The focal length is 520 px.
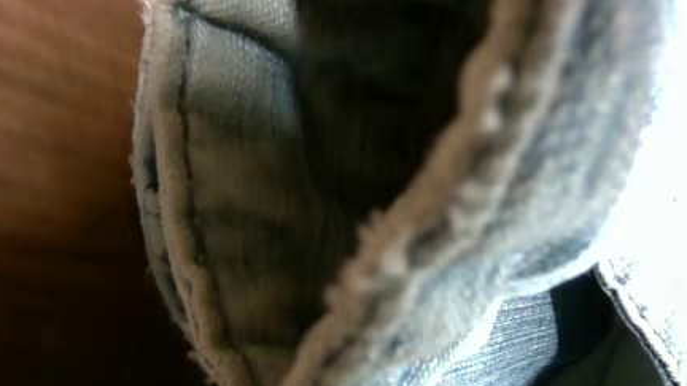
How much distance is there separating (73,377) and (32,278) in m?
0.017

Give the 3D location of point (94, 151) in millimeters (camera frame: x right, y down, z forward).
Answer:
(-33, -5, 71)

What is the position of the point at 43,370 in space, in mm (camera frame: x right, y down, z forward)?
(-42, 25, 73)

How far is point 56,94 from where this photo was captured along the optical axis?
0.217 ft

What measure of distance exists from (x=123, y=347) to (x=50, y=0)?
4.9 centimetres

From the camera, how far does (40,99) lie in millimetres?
65

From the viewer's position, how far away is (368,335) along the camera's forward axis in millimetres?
69

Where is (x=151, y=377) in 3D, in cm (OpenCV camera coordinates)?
(-3.1, 3.0, 8.4)

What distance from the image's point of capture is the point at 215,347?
0.274 ft

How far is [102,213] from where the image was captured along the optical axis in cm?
7.4

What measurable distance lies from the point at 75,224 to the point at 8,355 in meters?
0.019

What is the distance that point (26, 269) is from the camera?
0.225 ft

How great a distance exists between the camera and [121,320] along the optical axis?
79 millimetres

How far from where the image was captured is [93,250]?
74 mm

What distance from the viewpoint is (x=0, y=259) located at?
0.218 feet
